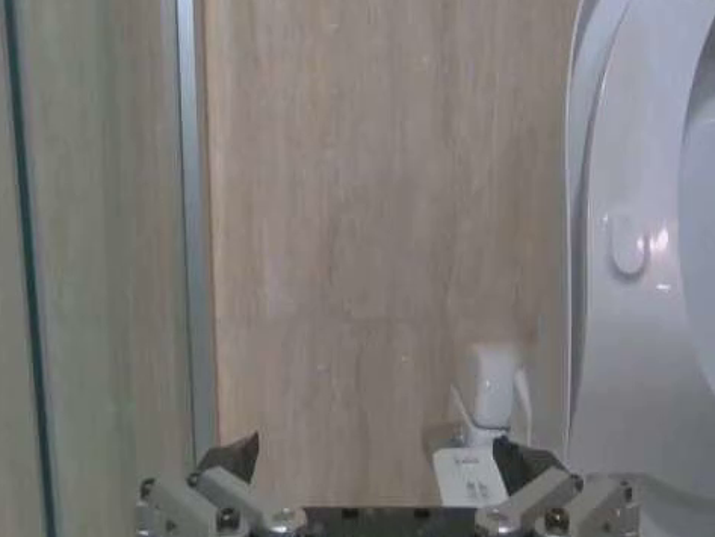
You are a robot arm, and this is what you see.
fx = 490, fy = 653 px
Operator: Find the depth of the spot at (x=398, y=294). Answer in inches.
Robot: 30 inches.
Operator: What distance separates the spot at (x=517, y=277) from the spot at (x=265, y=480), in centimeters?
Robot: 47 centimeters.
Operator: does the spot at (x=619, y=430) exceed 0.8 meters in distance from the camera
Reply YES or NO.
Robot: NO.
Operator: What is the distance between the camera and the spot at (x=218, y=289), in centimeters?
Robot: 76 centimeters.
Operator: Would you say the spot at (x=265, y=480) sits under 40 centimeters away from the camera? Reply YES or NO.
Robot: NO.
